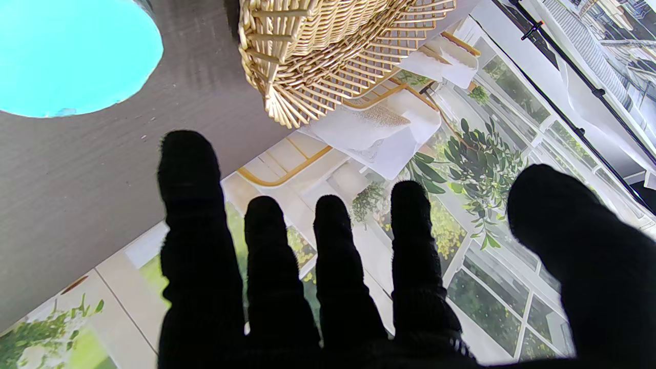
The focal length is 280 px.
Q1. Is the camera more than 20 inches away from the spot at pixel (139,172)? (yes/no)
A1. No

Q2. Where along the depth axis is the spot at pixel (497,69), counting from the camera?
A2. 47.0 inches

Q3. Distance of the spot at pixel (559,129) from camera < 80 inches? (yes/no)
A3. Yes

